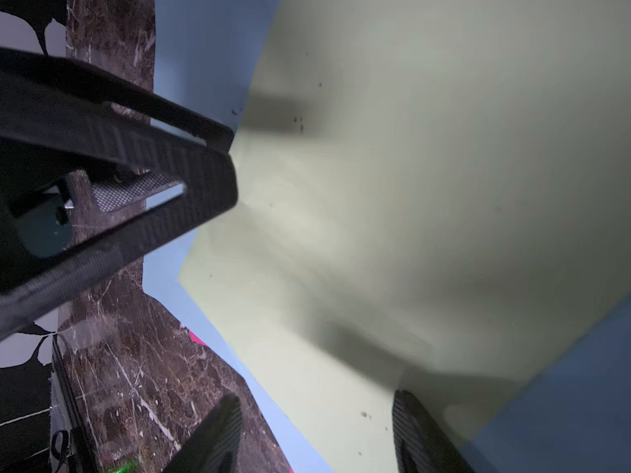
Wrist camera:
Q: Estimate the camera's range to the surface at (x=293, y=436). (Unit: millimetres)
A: 127mm.
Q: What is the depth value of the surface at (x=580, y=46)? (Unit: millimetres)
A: 62mm.
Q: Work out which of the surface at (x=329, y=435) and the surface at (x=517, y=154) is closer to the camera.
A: The surface at (x=517, y=154).
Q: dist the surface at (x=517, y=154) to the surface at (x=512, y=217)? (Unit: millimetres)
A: 15mm.
